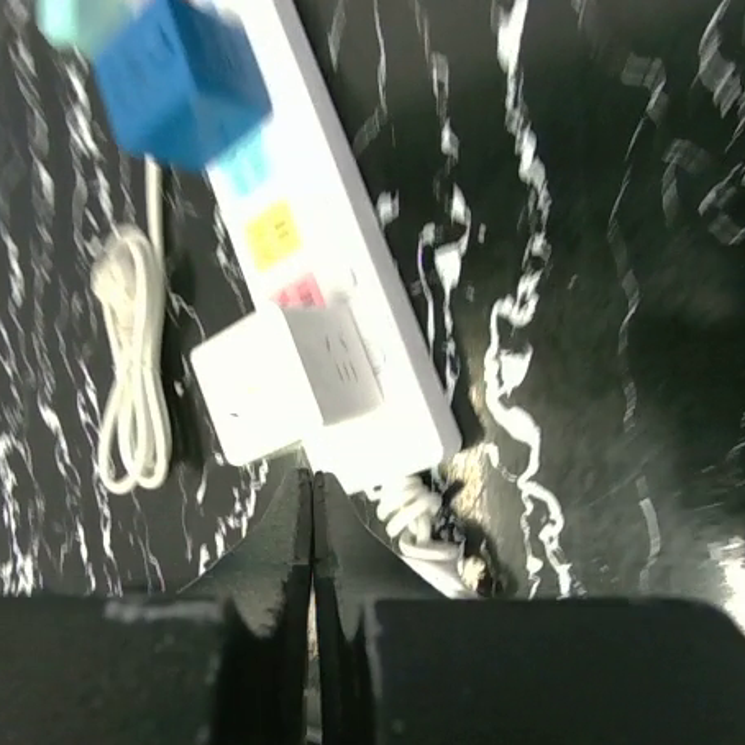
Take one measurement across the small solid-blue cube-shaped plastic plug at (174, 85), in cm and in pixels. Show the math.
True span ≈ 8.4 cm
Edges: (113, 135), (242, 32)
Span in pixels = sqrt((242 - 113)^2 + (135 - 32)^2) = 165 px
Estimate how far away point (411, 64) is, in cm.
32.6
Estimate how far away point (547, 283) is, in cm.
30.0
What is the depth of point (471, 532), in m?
0.335
